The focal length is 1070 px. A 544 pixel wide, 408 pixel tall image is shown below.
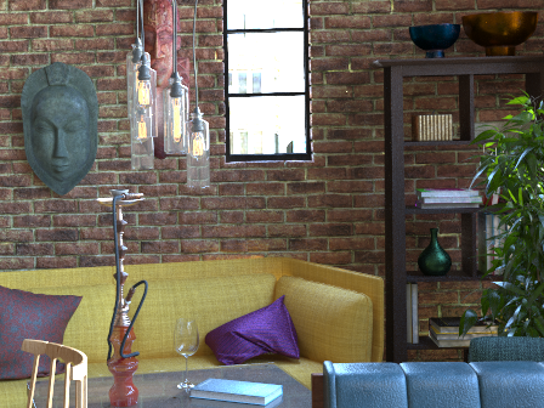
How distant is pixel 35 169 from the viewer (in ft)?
16.5

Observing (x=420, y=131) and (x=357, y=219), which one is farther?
(x=357, y=219)

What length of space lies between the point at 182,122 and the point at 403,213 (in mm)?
1639

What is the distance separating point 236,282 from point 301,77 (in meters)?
1.05

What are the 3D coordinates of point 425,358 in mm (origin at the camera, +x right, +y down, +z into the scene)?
(718, 727, 5233)

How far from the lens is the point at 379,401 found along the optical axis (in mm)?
2615

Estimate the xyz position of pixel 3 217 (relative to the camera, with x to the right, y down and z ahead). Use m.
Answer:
(-1.30, 0.07, 5.08)

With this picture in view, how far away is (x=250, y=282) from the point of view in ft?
16.3

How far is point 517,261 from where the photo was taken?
4.02 meters

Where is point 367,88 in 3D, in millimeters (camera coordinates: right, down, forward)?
(444, -550, 5111)

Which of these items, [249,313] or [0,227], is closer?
[249,313]

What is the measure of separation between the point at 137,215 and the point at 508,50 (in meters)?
1.86

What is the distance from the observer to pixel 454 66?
188 inches

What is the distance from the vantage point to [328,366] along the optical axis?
2705 mm

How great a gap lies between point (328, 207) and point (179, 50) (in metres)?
1.03

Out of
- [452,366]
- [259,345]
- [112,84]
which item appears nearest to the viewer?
[452,366]

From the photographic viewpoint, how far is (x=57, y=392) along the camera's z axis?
12.0 ft

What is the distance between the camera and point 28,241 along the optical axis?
16.7ft

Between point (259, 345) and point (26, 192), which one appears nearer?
point (259, 345)

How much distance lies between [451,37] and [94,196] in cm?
180

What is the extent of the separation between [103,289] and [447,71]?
180 centimetres

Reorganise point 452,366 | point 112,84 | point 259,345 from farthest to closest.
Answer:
point 112,84
point 259,345
point 452,366

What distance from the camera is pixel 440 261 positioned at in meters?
4.88
